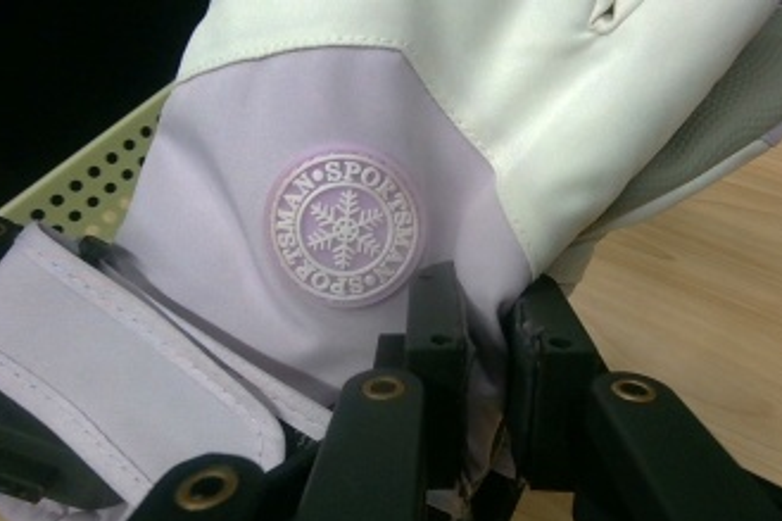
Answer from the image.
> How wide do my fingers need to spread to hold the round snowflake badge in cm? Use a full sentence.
To fit around the round snowflake badge, the fingers should spread 2.9 cm.
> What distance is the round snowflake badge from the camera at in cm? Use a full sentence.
The image puts the round snowflake badge at a depth of 9.8 cm.
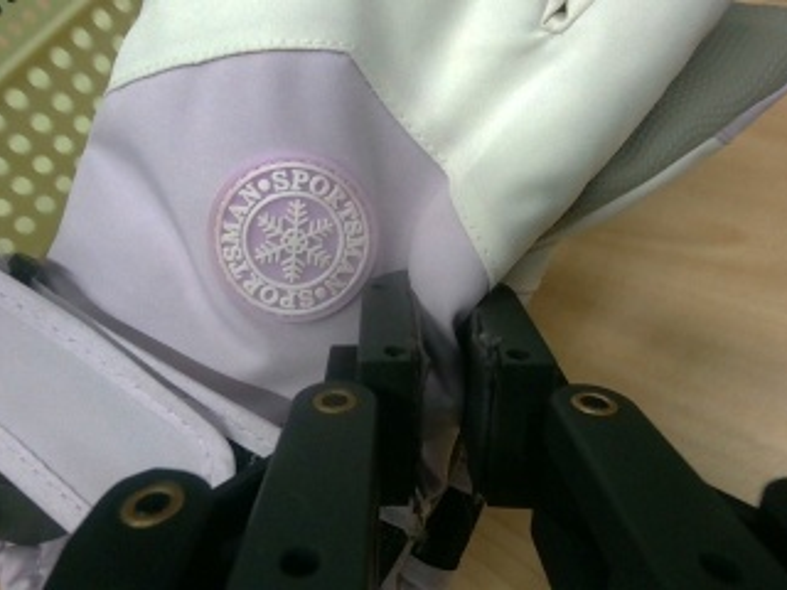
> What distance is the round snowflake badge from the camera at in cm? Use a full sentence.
The image puts the round snowflake badge at a depth of 9.7 cm.
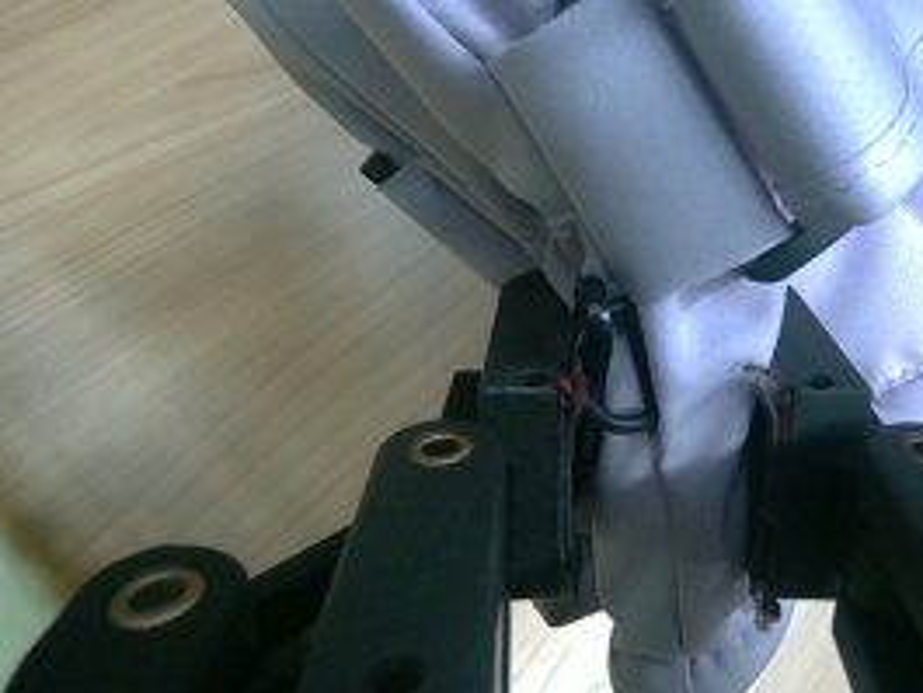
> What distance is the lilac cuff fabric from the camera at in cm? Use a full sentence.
The image puts the lilac cuff fabric at a depth of 8.4 cm.
